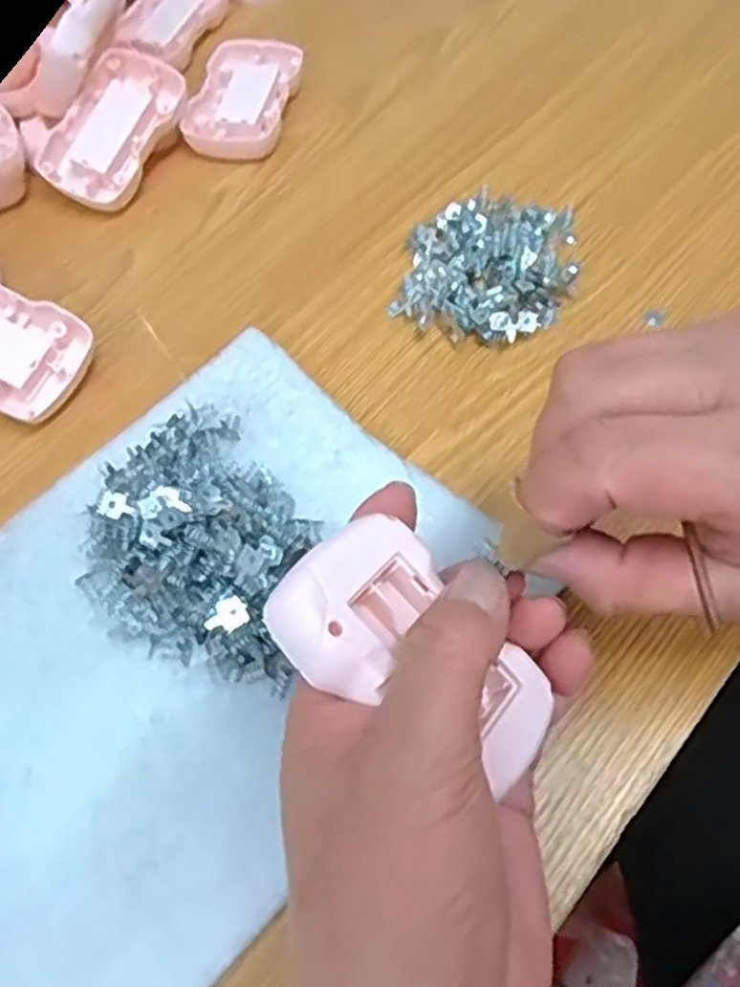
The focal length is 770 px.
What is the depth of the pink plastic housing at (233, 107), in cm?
45.1
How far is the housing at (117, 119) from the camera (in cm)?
42.7
